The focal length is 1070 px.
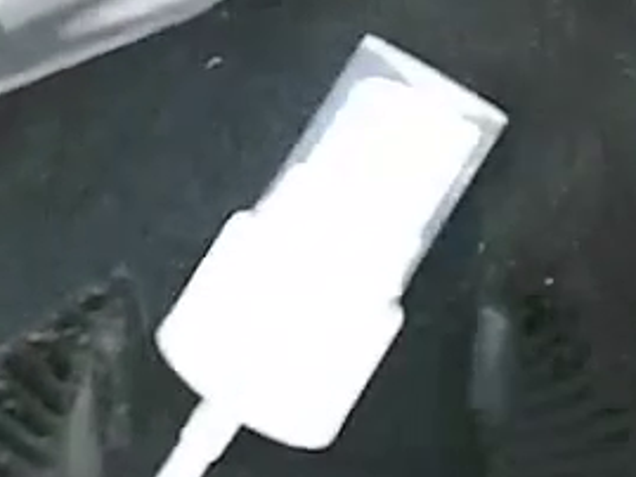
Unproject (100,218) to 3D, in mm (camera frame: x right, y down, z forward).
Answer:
(-27, -2, 129)

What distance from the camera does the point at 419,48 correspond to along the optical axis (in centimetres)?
12.6

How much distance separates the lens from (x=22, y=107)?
0.124 meters

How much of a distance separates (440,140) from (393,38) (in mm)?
22

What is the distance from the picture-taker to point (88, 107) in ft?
0.410

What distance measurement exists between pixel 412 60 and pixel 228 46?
0.071 feet

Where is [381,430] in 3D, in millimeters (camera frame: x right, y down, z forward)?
(8, 25, 141)

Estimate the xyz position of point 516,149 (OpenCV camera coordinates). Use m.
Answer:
(0.024, -0.011, 0.131)

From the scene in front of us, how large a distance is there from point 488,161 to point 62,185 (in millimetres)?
51

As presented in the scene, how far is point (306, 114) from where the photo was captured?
12.7 cm

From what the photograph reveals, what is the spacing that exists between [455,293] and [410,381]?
13 millimetres

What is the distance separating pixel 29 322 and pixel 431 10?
6.2cm

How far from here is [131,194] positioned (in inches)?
5.07

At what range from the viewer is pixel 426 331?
0.137 metres

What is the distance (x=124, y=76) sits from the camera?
0.407ft

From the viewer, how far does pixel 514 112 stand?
5.09 inches

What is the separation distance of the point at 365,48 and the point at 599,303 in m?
0.044

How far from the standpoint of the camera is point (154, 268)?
132 mm
